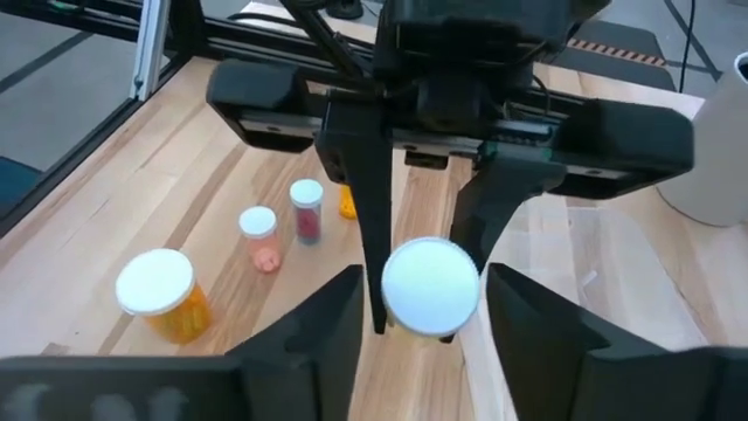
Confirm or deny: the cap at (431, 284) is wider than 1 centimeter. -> yes
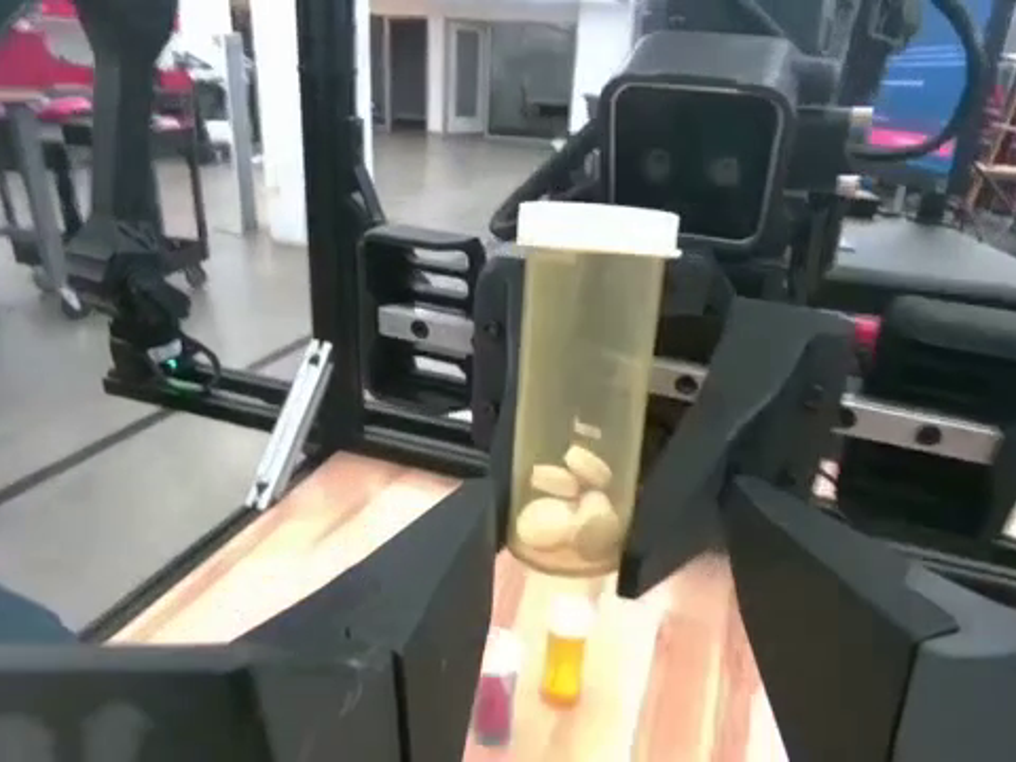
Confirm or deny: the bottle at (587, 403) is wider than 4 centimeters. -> no
